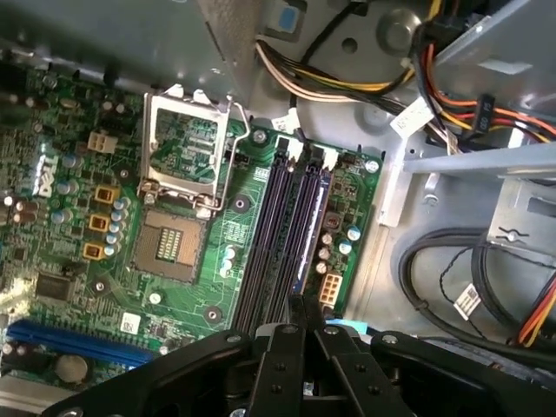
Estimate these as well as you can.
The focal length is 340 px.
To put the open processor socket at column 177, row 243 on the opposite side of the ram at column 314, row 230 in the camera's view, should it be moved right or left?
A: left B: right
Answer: B
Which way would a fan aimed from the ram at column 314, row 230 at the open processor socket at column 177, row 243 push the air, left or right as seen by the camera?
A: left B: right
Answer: A
